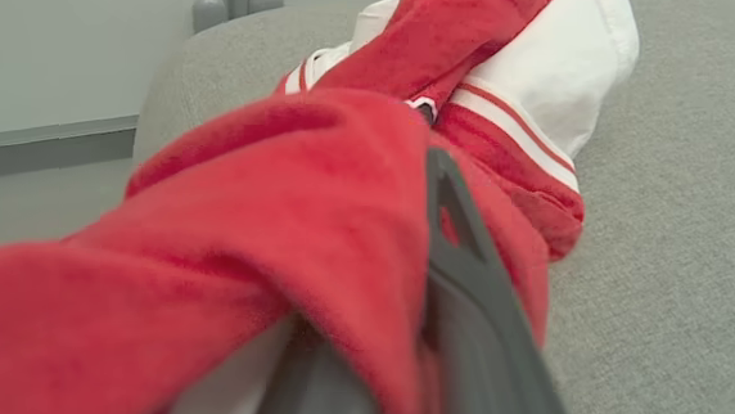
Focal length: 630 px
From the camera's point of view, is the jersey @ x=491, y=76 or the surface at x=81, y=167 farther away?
The surface at x=81, y=167.
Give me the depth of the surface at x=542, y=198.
0.269 m.
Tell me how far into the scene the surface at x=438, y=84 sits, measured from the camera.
0.263 m.
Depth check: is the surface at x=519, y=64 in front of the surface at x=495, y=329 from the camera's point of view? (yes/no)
No.
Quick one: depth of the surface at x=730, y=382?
0.264 m.
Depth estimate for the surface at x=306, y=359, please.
0.071 m.
